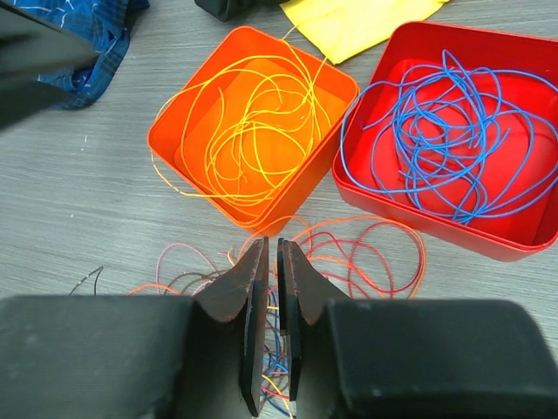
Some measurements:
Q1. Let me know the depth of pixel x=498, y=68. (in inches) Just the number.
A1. 13.5

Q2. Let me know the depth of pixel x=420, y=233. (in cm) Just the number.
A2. 32.9

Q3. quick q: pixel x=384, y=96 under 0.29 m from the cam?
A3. No

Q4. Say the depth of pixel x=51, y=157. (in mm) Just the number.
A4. 513

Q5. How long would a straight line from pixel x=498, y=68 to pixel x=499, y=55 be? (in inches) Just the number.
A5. 0.7

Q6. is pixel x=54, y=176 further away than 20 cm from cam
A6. Yes

